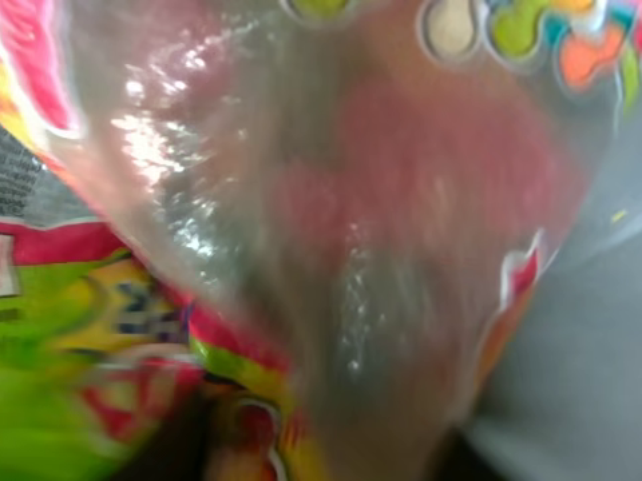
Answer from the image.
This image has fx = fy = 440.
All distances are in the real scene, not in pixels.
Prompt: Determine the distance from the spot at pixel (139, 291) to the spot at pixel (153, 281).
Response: About 0.004 m.

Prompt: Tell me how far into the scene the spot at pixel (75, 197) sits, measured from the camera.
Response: About 0.095 m.

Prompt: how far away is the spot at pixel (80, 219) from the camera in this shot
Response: About 0.095 m.

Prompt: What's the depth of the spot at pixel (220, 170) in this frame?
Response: About 0.097 m.

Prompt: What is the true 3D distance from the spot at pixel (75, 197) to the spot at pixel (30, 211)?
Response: About 0.009 m.

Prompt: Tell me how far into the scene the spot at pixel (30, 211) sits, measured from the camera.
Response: About 0.090 m.

